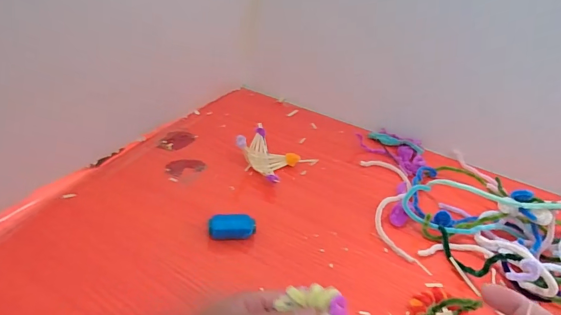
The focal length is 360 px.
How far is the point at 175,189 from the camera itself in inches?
18.77

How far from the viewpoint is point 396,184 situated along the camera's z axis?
53.4 cm

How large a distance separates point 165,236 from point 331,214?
20.9 centimetres

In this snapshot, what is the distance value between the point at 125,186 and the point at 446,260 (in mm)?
410

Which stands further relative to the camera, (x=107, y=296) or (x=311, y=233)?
(x=311, y=233)

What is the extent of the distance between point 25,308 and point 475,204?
1.885ft

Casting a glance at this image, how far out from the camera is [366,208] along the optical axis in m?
0.491

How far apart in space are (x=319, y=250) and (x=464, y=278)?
6.45 inches

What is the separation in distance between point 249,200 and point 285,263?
0.355 ft

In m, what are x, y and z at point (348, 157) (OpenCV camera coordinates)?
(0.110, 0.000, 0.588)

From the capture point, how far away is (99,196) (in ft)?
1.464

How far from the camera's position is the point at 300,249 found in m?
0.424

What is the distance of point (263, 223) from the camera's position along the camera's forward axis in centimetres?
45.1

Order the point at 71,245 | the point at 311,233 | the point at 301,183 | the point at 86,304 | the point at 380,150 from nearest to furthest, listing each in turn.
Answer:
1. the point at 86,304
2. the point at 71,245
3. the point at 311,233
4. the point at 301,183
5. the point at 380,150

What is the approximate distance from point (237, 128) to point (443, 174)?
338mm

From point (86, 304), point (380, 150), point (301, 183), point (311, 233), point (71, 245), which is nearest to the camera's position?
point (86, 304)

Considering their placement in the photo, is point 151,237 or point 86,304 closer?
point 86,304

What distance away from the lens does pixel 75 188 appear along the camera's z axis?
0.452 m

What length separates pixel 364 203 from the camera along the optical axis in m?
0.498

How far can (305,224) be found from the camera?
456 millimetres

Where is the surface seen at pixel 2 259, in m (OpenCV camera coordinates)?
(-0.285, 0.104, 0.361)

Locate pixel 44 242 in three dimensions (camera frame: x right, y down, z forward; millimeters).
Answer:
(-254, 92, 380)

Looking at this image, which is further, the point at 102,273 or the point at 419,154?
the point at 419,154
